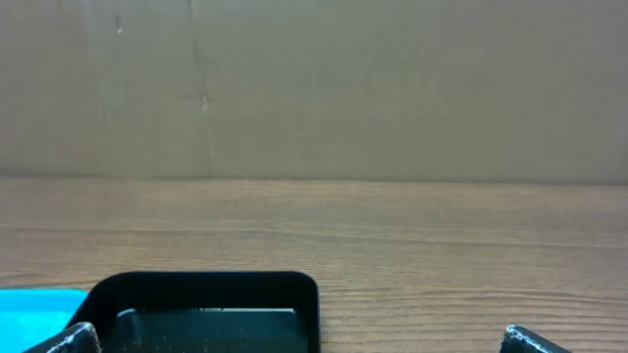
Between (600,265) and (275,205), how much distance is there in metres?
0.38

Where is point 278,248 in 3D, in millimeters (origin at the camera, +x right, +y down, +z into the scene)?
(-41, 81, 463)

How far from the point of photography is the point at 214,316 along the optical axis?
35.8 centimetres

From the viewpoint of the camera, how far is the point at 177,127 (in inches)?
24.15

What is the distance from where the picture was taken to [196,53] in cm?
56.5

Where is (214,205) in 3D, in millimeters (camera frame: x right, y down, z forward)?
(-137, 40, 564)

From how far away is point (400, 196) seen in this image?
0.59 metres

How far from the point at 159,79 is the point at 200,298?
35.2 cm

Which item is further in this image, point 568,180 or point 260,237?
point 568,180

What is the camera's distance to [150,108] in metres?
0.60

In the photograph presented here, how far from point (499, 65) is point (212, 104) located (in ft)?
1.28

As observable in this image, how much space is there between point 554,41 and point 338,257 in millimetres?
390

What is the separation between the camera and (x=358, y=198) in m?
0.58

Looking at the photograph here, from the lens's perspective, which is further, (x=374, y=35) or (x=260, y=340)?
(x=374, y=35)

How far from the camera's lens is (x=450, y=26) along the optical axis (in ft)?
1.76

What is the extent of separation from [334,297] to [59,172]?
529 millimetres

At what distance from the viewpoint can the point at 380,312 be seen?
368mm

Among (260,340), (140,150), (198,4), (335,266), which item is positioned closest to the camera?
(260,340)

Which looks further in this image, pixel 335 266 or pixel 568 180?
pixel 568 180

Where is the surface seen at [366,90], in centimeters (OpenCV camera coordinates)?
(7.1, -11.7, 57.7)

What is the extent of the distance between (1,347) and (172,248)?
0.18m

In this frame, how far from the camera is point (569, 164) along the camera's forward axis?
61.1 cm

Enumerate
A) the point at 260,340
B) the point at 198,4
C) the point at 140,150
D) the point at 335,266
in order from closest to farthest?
the point at 260,340 < the point at 335,266 < the point at 198,4 < the point at 140,150
